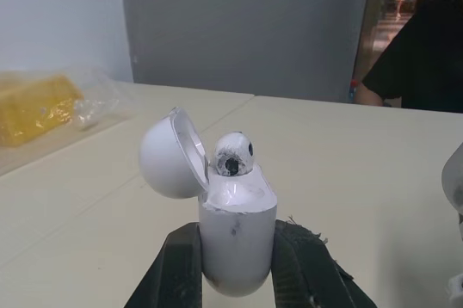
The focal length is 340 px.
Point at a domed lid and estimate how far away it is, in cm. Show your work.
Location: (169, 155)
Edges: (153, 126), (195, 195)
Span in pixels = sqrt((195 - 153)^2 + (195 - 126)^2) = 81 px
Real span: about 2.0 cm
Distance = focal length * real span / span in pixels = 340 * 2.0 / 81 = 8.4 cm
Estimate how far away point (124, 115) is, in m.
0.545
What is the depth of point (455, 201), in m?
0.168
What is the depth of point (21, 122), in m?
0.461
